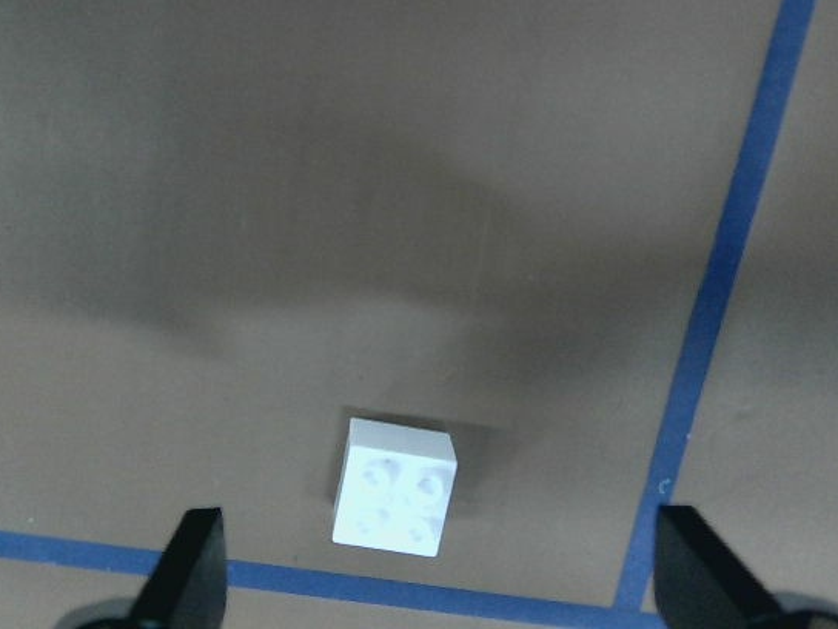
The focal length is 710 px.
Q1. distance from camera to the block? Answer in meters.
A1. 0.208

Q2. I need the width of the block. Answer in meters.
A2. 0.032

